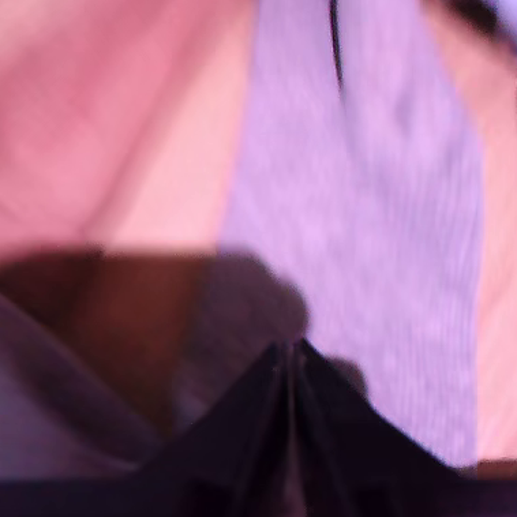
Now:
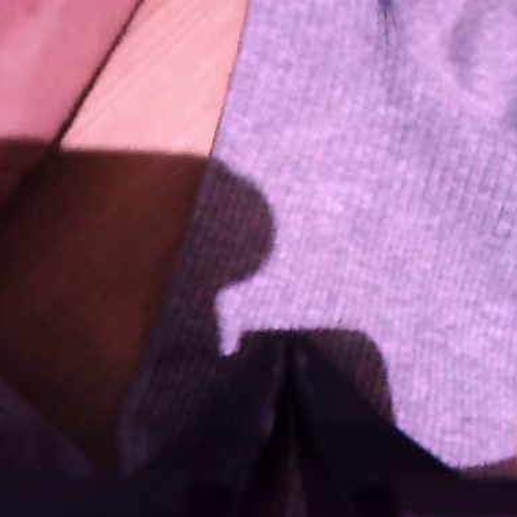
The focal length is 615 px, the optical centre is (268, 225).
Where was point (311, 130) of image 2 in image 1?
[297, 188]
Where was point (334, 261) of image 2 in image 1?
[321, 276]
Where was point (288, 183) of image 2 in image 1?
[282, 223]
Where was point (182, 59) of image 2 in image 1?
[201, 146]
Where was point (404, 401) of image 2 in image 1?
[380, 373]
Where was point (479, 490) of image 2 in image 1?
on the gripper
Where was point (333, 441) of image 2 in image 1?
on the gripper
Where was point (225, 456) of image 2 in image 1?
on the gripper
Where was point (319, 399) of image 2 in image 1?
on the gripper
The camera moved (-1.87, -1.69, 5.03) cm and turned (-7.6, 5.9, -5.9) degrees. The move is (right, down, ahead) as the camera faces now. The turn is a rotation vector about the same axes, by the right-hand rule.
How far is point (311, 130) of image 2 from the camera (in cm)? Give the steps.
Match in image 1: (297, 188)
Lens distortion: small
With the camera's turn undone = (297, 188) rotated by (7.6, -5.9, 5.9) degrees = (242, 105)
Disparity in x = 242 - 311 = -69 px
Pixels from centre = 242 - 268 = -26 px
Depth = (focal length × move right - pixels from centre × move ahead) / disparity = (615 × (-1.87) - (-26) × 5.03) / (-69) = (-1150.05 - (-130.78)) / (-69) = -1019.27 / (-69) = 14.8 cm
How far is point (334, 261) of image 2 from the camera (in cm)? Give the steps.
Match in image 1: (321, 276)
Lens distortion: small
With the camera's turn undone = (321, 276) rotated by (7.6, -5.9, 5.9) degrees = (256, 196)
Disparity in x = 256 - 334 = -78 px
Pixels from centre = 256 - 268 = -12 px
Depth = (focal length × move right - pixels from centre × move ahead) / disparity = (615 × (-1.87) - (-12) × 5.03) / (-78) = (-1150.05 - (-60.36)) / (-78) = -1089.69 / (-78) = 14.0 cm
